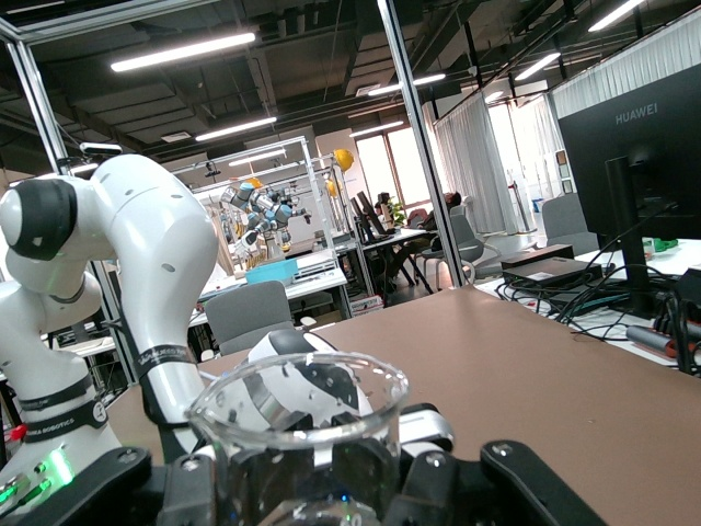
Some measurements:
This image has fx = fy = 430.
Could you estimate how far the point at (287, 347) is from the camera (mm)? Close to 288 mm.
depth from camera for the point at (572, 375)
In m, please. Maybe 0.705 m.
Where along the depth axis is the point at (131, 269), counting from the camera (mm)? About 451 mm.
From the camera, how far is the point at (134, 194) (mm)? 485 mm.
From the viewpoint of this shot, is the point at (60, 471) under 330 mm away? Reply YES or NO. NO
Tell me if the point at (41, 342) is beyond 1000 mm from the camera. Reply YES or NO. NO
